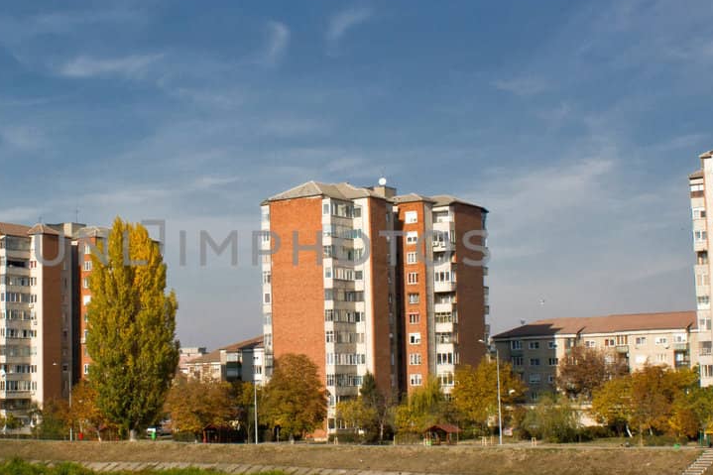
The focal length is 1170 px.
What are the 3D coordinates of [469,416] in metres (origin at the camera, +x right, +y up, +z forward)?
(7.44, -11.99, 78.54)

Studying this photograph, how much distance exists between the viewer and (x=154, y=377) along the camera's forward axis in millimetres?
77949

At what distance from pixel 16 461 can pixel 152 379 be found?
10435 millimetres

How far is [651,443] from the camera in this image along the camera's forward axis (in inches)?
2741

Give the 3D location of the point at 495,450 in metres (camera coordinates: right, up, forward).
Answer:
(7.65, -11.90, 65.76)

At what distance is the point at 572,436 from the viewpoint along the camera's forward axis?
7307 centimetres

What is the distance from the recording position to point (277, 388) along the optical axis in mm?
79708

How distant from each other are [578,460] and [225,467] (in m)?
20.4

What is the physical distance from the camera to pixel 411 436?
254 feet

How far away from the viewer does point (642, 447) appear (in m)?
64.6

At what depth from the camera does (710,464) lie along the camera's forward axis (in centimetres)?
5813

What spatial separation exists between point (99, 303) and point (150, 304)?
3.45 m

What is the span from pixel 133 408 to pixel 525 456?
89.9 feet

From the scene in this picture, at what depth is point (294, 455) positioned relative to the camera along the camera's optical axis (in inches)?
2738

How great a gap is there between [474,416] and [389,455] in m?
12.8

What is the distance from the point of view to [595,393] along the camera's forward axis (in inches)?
3073

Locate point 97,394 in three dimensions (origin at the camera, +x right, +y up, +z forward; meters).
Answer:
(-17.47, -10.59, 77.37)

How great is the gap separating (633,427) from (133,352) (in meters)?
32.6
